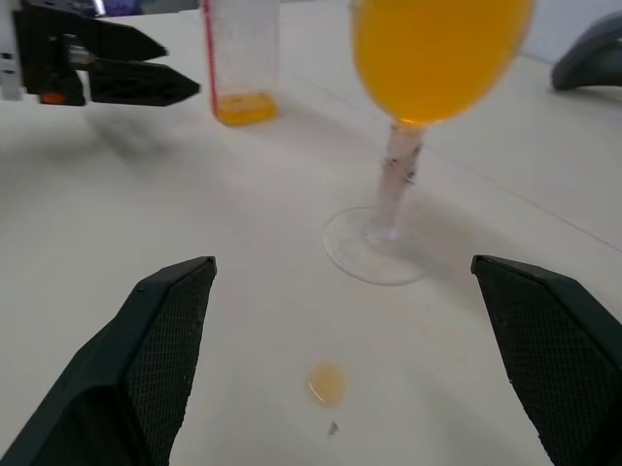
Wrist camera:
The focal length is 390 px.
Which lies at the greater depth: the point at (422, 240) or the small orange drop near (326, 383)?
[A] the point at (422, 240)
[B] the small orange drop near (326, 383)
A
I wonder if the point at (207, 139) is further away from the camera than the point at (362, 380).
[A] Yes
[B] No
A
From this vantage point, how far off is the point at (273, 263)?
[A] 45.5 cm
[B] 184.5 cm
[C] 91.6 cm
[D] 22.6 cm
D
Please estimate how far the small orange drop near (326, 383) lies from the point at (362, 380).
1.7 cm
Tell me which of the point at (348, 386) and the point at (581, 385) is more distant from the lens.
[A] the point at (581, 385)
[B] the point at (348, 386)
B
